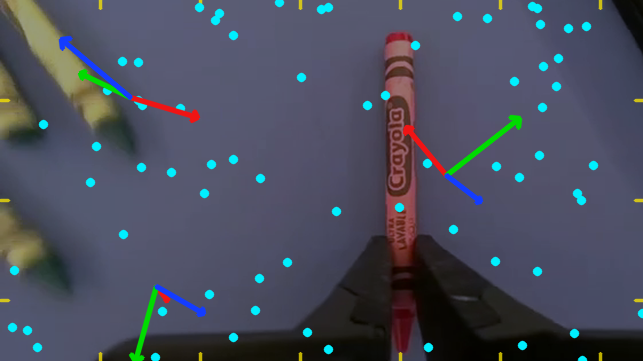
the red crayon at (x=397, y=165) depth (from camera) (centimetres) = 10.6
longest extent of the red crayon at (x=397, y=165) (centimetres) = 9.2
